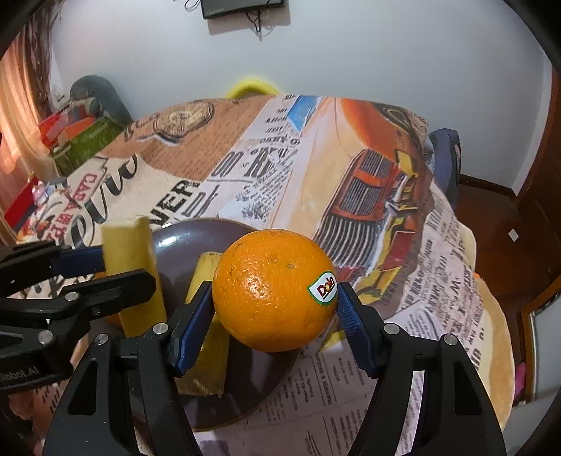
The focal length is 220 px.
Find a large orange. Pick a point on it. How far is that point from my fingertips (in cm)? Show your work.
Where the fingertips would meet: pixel (275, 292), depth ≈ 12.9 cm
Large orange: pixel (273, 284), depth ≈ 9.1 cm
Forward = object depth − fingertip depth = 9.1 − 12.9 = -3.8 cm
Right of the fingertips ≈ -0.1 cm
Down from the fingertips ≈ -1.4 cm
Total distance = √(forward² + right² + down²) = √((-3.8)² + (-0.1)² + (-1.4)²) = 4.1 cm
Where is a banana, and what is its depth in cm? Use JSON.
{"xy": [205, 379], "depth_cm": 10.3}
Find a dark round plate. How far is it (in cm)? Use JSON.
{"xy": [254, 374], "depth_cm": 11.9}
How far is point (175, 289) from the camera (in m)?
0.172
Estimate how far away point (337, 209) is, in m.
0.212
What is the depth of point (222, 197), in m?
0.255
